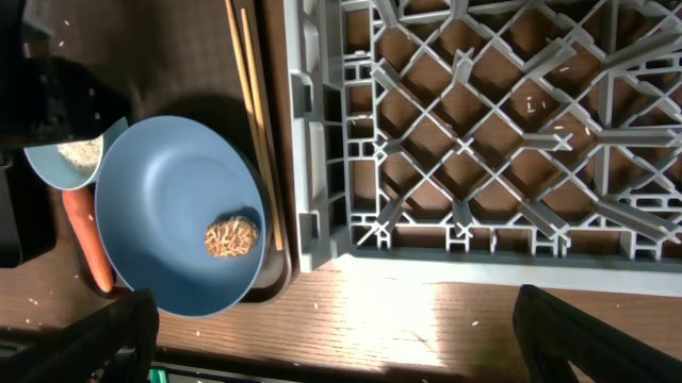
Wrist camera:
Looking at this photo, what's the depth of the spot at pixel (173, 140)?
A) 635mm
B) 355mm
B
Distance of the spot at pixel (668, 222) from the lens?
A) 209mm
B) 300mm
A
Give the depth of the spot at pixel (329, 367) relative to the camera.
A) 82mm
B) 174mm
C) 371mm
C
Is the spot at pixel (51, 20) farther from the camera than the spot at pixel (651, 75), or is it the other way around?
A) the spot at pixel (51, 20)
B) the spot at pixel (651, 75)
A
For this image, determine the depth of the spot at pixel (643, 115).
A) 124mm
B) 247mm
B
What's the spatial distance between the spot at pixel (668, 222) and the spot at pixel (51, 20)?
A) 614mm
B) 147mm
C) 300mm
A
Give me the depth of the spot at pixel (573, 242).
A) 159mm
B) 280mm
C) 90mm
B
